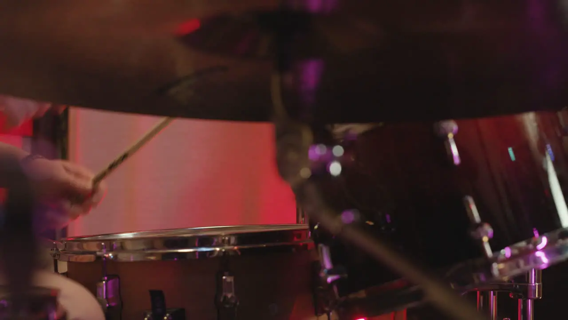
Operator: What distance is the snare drum lug near [110, 296] from the camera at? In inches, please. Tell me briefly.
Robot: Approximately 33.5 in.
Operator: What's the camera's distance to the point at [143, 188]? In inches, please. Tell me briefly.
Robot: I'd estimate 58.8 in.
Operator: The drumstick near [125, 156] and the drum hoop near [183, 242]: which is further from the camera? Tell me briefly.
Robot: The drumstick, by depth.
Operator: As seen in the photo, which lies farther from the camera: the point at [550, 193] or the point at [252, 96]? Tell me briefly.
Robot: That's the point at [252, 96].
Operator: Depth estimate for the point at [518, 227], please. In inches, please. Tell me briefly.
Robot: It's roughly 27.3 in from the lens.
